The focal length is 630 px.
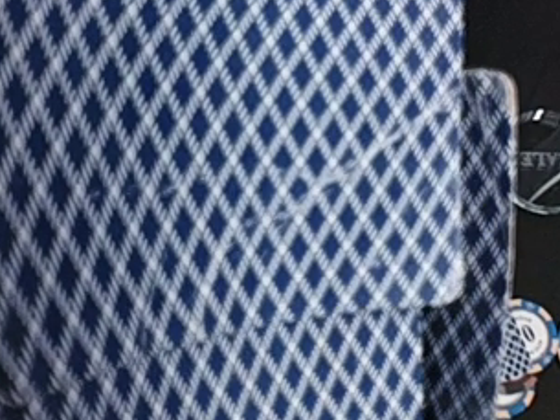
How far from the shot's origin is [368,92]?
64 millimetres

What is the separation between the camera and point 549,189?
0.32m

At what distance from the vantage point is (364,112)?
0.07m

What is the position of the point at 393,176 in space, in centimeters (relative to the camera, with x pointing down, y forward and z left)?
(-0.4, 6.7, -1.2)

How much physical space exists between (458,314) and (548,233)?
0.878 ft

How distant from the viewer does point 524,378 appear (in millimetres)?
285

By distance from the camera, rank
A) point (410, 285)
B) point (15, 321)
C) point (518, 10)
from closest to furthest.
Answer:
point (15, 321) → point (410, 285) → point (518, 10)

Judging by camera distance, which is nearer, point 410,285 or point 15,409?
point 15,409

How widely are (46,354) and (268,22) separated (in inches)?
1.42

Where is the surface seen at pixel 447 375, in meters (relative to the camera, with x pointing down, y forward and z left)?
(0.021, 0.075, -0.020)

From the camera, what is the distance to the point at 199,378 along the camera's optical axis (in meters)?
0.06

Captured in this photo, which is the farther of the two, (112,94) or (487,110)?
(487,110)

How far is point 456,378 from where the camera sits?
74mm

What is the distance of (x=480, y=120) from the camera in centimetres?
7.3

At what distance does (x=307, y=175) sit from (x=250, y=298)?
0.52 inches

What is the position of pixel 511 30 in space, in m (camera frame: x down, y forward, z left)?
(-0.110, 0.359, -0.144)

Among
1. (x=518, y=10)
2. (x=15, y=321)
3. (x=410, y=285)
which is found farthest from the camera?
(x=518, y=10)

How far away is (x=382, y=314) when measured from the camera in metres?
0.07

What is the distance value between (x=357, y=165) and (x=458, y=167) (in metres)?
0.01

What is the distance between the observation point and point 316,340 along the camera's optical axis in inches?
2.50

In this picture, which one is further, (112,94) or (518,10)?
(518,10)
